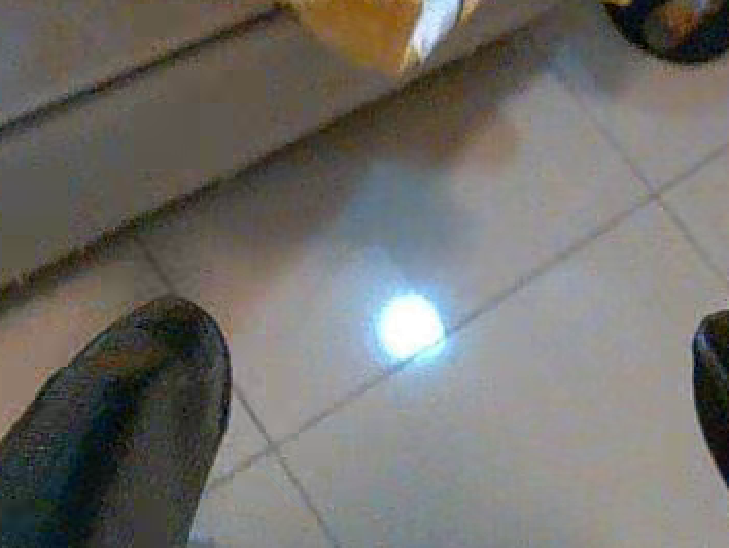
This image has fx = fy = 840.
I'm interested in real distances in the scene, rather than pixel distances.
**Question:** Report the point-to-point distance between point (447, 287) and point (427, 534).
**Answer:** Roughly 24.3 cm.

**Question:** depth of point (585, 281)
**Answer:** Roughly 87.8 cm.

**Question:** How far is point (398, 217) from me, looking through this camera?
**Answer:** Roughly 87.4 cm.

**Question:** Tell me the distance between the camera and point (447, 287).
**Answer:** Roughly 85.6 cm.

